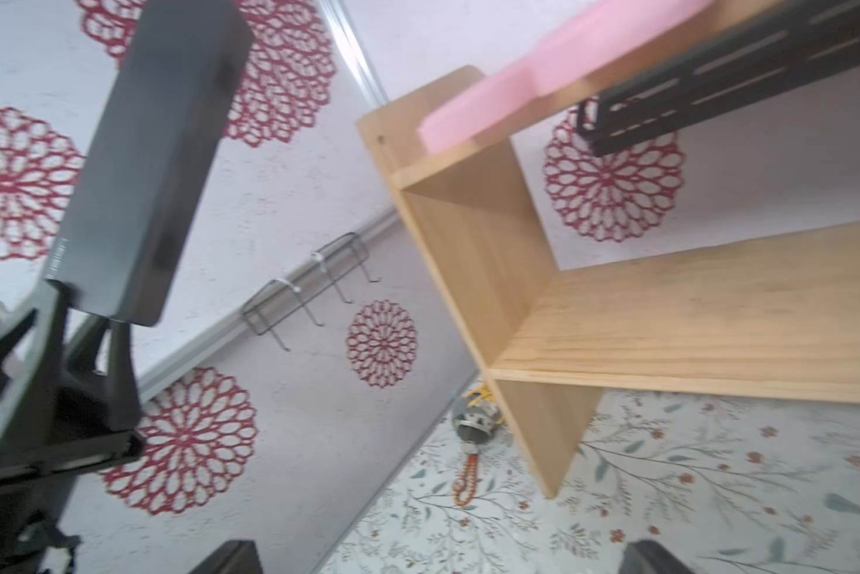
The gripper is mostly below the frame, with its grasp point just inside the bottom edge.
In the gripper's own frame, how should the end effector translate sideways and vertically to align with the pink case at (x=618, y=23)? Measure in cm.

7.4 right / 12.6 up

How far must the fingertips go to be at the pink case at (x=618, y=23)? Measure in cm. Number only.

20.5

